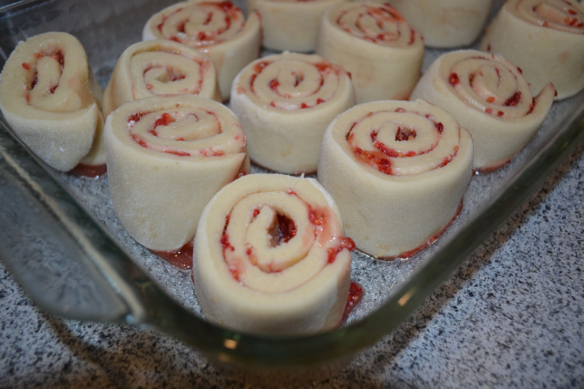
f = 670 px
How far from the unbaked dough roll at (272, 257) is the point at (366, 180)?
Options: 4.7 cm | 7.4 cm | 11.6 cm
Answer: 4.7 cm
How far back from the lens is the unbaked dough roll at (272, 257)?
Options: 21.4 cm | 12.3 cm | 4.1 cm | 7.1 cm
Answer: 21.4 cm
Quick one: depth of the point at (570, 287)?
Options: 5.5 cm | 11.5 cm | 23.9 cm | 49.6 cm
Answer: 23.9 cm
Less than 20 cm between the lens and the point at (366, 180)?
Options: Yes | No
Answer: No
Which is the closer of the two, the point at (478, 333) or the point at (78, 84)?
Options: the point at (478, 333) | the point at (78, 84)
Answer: the point at (478, 333)
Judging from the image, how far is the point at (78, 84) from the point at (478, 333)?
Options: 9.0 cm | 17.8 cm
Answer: 17.8 cm
